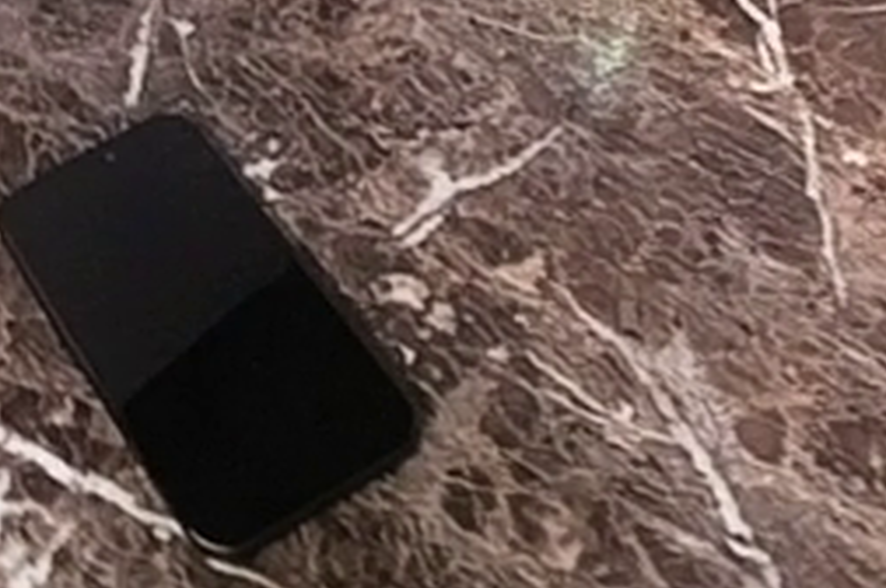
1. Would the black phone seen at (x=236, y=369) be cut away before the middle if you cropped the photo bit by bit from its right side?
no
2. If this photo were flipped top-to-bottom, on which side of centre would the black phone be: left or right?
left
